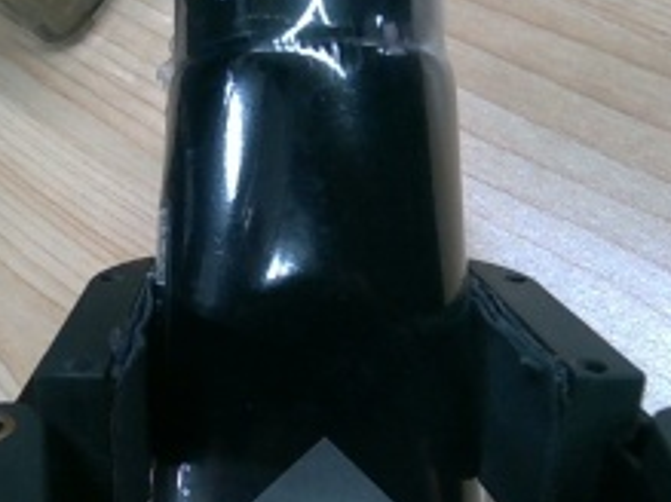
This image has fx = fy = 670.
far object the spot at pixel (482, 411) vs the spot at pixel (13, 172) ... the spot at pixel (13, 172)
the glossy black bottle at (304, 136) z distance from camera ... 8.2 centimeters
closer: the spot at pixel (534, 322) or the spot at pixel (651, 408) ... the spot at pixel (534, 322)
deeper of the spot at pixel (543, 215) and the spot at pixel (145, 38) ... the spot at pixel (145, 38)
